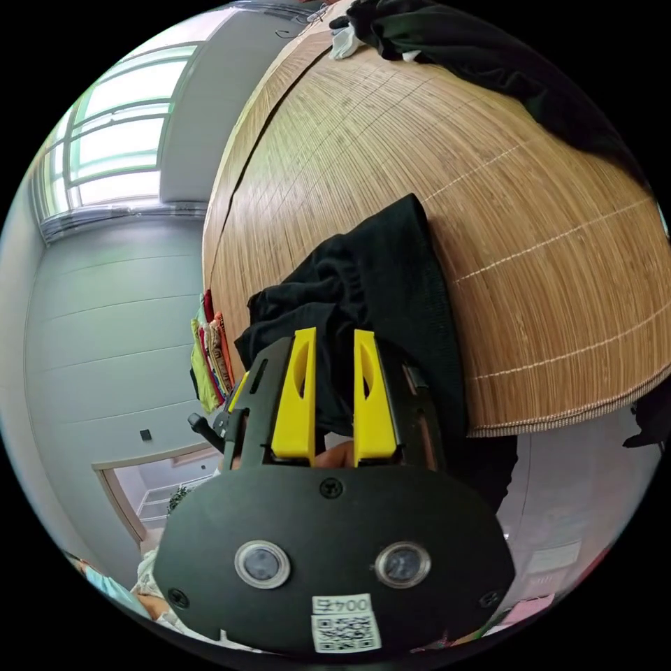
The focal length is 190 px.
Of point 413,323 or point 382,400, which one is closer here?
point 382,400

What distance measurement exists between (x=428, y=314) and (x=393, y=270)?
4.1cm

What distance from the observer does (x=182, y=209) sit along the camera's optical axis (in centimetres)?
163.9

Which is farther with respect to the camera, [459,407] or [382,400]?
[459,407]

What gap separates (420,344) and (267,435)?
10.5 cm

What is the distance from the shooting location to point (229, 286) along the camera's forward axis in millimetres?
665

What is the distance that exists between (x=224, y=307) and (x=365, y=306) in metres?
0.824

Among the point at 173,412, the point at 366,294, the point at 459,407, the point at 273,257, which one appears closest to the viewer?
the point at 459,407

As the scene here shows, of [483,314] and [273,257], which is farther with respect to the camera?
[273,257]

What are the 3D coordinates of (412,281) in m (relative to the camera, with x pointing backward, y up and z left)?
(-0.121, 0.039, -0.051)

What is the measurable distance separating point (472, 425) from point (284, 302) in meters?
0.282

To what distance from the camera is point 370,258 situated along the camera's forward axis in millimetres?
147

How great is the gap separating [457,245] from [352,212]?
121 millimetres

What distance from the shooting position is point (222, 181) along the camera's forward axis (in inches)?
31.46

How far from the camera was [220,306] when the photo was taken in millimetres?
876

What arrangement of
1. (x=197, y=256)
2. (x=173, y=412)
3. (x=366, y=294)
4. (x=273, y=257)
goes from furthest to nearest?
(x=197, y=256)
(x=173, y=412)
(x=273, y=257)
(x=366, y=294)

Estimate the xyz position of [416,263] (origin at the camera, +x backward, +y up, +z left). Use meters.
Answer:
(-0.116, 0.050, -0.052)

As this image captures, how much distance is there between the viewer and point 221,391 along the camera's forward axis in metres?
0.770

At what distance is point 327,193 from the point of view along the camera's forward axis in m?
0.210

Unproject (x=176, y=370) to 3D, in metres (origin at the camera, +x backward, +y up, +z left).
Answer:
(-1.596, -0.311, 1.664)

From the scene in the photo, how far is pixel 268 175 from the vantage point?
1.123 feet

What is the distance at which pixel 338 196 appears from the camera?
0.643 ft

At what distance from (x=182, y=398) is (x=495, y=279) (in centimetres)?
232.2
